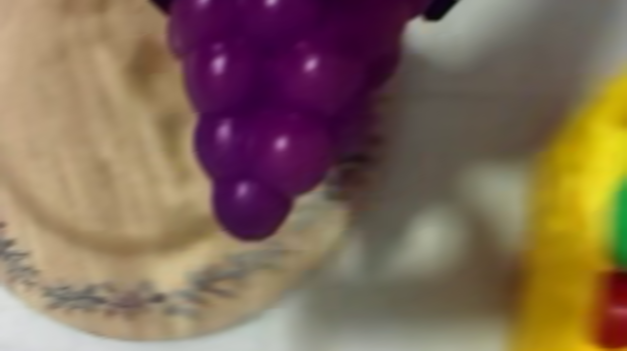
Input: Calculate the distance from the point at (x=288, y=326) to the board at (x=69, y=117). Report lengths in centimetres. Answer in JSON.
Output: {"result_cm": 18.3}
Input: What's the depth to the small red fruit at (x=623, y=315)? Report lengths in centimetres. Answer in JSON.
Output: {"result_cm": 24.5}
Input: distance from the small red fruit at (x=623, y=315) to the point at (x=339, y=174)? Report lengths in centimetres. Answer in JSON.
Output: {"result_cm": 20.5}
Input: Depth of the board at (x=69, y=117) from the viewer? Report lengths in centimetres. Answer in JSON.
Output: {"result_cm": 26.0}
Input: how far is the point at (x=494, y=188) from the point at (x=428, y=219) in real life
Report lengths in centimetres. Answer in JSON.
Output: {"result_cm": 4.9}
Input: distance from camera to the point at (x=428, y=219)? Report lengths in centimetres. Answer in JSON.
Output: {"result_cm": 28.4}
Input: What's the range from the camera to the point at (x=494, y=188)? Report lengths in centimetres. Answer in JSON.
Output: {"result_cm": 28.8}
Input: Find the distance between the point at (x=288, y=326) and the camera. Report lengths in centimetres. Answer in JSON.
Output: {"result_cm": 27.3}
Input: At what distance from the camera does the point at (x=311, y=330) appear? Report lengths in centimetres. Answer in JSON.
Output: {"result_cm": 27.4}
